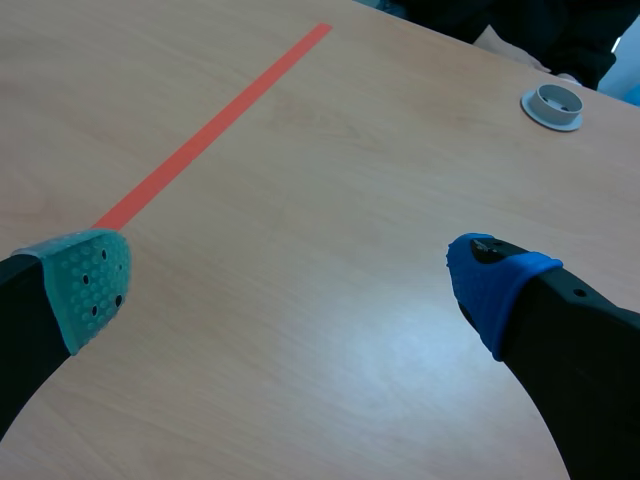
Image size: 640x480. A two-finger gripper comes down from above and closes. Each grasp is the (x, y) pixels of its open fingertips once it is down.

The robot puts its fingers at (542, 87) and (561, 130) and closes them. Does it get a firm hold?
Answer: Yes

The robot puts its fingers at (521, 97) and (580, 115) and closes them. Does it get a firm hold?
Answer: Yes

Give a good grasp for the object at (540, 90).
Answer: [[523, 92], [582, 123]]

